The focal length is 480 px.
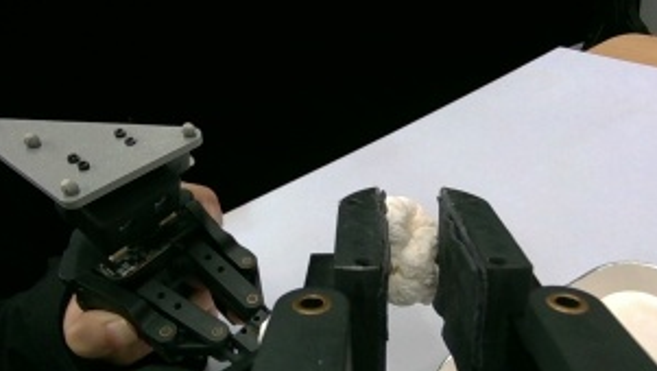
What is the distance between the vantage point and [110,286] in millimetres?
217

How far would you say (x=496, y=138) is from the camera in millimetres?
465

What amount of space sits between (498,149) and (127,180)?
13.94 inches

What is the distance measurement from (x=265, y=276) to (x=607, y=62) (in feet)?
1.437

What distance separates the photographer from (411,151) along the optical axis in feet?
1.674

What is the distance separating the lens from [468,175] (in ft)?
1.414

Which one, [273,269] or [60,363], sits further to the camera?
[273,269]

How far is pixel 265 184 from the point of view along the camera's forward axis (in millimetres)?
1189

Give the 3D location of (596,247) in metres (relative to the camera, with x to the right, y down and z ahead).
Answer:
(0.179, 0.041, 0.300)

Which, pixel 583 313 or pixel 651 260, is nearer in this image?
pixel 583 313

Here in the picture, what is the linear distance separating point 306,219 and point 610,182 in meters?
0.274

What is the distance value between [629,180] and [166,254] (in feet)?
1.066

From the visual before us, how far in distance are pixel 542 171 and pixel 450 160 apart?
0.096m

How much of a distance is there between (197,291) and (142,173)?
0.075 m

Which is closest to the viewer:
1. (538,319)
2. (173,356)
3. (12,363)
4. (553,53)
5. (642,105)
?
(538,319)

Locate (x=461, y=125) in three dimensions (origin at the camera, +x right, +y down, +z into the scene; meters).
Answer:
(0.148, -0.066, 0.517)

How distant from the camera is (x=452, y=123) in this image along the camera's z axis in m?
0.528

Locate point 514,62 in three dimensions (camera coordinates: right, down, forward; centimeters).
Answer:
(47.6, -31.6, 118.5)

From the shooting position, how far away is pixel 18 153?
19.4 cm

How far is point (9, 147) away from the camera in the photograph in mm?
197

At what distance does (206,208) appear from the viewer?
0.252 m

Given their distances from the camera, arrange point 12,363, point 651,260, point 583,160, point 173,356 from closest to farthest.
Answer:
point 173,356 → point 651,260 → point 12,363 → point 583,160

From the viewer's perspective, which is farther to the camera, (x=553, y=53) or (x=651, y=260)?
(x=553, y=53)
